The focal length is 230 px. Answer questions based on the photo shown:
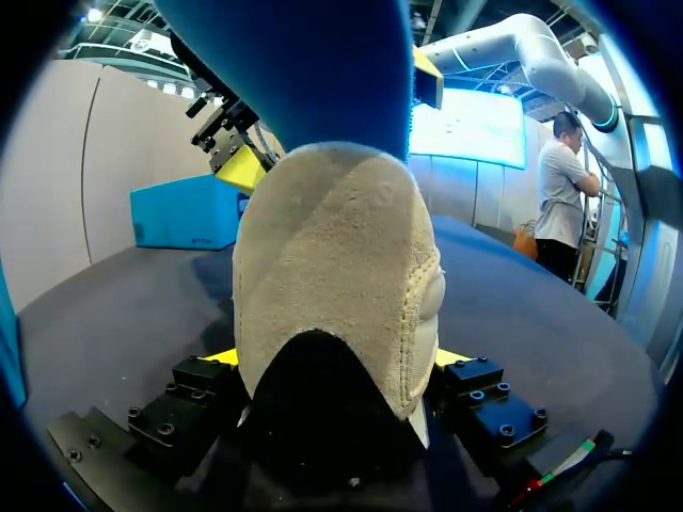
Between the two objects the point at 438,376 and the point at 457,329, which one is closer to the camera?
the point at 438,376

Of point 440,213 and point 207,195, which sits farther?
point 440,213

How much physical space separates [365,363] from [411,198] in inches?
1.87

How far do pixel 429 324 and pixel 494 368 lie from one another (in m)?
0.035

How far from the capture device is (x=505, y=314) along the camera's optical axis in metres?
0.188

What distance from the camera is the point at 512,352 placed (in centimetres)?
13.3

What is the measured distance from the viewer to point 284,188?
0.199 feet

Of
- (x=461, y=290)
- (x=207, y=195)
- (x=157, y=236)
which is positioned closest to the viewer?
(x=461, y=290)

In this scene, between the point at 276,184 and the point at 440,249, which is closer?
the point at 276,184

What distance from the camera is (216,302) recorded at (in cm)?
20.7

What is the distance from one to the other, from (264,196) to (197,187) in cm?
37.1

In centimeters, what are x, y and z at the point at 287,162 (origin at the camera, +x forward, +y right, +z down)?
(6.1, -1.5, -2.9)

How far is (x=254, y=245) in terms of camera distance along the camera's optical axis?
6.4 centimetres

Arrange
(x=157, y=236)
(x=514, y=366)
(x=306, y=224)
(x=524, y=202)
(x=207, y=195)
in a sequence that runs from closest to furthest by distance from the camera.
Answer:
(x=306, y=224) → (x=514, y=366) → (x=207, y=195) → (x=157, y=236) → (x=524, y=202)

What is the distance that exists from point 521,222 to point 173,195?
232.2 centimetres

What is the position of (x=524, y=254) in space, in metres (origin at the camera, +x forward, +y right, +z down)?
(1.267, 1.382, -0.049)

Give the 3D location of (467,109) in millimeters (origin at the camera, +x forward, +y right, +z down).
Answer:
(1337, 1073, -1265)

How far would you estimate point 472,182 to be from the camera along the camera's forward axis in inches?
68.01

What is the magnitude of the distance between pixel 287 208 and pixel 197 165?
98.15 inches

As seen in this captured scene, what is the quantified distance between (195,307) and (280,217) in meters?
0.193

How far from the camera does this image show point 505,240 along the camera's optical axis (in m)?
1.189

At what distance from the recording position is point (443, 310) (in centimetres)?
20.2

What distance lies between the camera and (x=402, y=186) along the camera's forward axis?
61 millimetres
